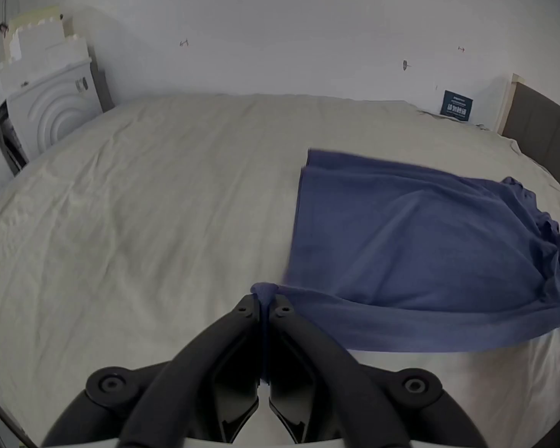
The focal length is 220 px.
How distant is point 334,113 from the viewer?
56.8 centimetres

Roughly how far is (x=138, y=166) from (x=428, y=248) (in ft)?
1.713

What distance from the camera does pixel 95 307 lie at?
181 mm

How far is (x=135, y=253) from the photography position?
236 millimetres

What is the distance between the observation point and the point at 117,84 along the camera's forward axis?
843mm

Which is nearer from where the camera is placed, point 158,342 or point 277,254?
point 158,342

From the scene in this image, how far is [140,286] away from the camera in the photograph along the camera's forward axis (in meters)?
0.208

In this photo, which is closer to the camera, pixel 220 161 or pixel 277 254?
pixel 277 254

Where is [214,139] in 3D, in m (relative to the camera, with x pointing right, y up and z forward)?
(-0.144, 0.187, 0.441)

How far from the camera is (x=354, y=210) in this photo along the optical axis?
281 millimetres

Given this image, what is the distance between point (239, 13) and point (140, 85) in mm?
673

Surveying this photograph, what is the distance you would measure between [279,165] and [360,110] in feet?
1.439

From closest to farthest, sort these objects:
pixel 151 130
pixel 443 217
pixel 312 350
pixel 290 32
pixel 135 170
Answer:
1. pixel 312 350
2. pixel 443 217
3. pixel 135 170
4. pixel 151 130
5. pixel 290 32

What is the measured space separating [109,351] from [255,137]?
1.501ft

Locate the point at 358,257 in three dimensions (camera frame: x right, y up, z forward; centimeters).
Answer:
(8.8, -3.9, 23.2)

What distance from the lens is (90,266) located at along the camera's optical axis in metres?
0.215

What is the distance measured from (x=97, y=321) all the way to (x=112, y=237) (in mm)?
128

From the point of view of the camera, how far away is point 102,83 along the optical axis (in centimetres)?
81.6

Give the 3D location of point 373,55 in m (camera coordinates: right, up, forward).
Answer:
(0.394, 0.660, 0.638)

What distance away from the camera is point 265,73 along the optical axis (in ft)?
2.531

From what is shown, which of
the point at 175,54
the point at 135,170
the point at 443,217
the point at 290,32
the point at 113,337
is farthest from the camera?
the point at 175,54

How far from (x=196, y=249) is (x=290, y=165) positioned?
216 millimetres

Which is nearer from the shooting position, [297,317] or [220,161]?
[297,317]
